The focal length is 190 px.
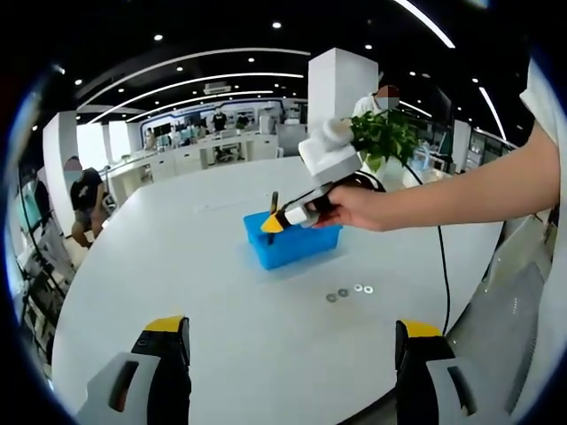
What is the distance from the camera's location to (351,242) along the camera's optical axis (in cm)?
39.3

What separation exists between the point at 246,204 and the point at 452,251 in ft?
1.964

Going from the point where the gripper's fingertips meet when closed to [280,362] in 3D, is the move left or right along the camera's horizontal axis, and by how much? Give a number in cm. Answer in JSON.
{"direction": "left", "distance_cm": 2.0}

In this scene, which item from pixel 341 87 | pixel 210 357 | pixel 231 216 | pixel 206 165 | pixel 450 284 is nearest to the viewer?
pixel 210 357

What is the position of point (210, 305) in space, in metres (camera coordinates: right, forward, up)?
(-0.132, 0.257, -0.120)

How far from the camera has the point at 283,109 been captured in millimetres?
4766

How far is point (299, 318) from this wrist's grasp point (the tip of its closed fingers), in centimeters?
14.6

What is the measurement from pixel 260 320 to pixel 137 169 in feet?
11.799

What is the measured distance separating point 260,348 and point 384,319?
182mm

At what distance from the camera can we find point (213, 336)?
0.212 m

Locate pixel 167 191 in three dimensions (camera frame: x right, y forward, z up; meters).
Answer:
(-0.570, 0.696, 0.169)

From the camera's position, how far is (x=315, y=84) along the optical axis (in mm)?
2563

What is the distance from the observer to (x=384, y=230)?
0.227 metres

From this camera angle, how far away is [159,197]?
0.650 meters

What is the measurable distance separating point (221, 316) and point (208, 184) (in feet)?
2.097

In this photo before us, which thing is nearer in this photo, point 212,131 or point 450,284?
point 450,284

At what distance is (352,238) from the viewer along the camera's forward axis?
405 millimetres

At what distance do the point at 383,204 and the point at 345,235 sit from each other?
0.690ft

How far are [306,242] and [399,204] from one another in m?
0.178

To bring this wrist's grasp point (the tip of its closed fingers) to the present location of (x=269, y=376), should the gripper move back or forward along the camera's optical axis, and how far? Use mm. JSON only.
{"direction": "forward", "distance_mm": 55}

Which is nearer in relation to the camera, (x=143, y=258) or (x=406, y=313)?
(x=406, y=313)

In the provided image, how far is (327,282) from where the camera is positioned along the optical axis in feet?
0.991

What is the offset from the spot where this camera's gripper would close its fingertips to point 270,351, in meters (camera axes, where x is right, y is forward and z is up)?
(-0.033, 0.086, -0.098)

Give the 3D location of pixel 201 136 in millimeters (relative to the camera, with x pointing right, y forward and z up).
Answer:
(-2498, 4174, 2495)

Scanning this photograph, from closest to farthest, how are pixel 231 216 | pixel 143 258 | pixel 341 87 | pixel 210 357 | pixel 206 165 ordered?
pixel 210 357
pixel 143 258
pixel 231 216
pixel 341 87
pixel 206 165

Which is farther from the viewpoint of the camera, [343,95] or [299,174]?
[343,95]

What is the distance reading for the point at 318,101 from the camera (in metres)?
2.671
